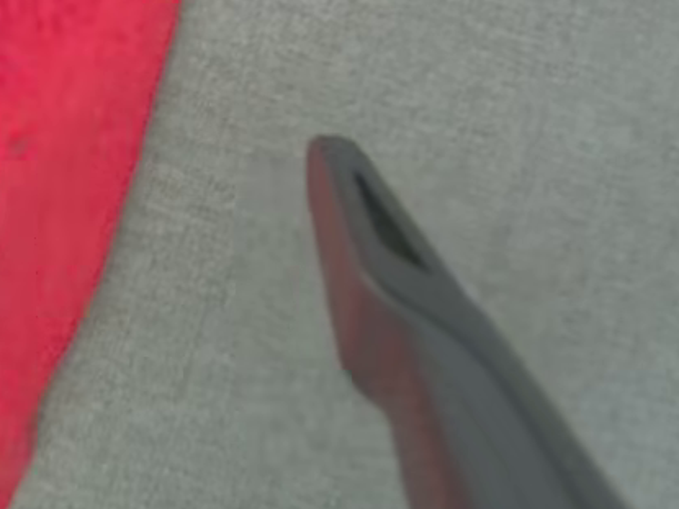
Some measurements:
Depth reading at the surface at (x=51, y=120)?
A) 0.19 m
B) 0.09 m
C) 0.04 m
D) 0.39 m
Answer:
A) 0.19 m
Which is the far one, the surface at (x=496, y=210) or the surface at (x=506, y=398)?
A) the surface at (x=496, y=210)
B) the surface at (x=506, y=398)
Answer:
A) the surface at (x=496, y=210)
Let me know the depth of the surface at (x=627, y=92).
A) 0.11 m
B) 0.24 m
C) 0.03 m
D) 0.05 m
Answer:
B) 0.24 m
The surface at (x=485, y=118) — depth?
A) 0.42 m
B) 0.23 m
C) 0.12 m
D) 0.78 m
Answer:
B) 0.23 m
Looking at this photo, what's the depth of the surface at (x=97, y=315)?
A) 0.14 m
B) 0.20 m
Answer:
B) 0.20 m
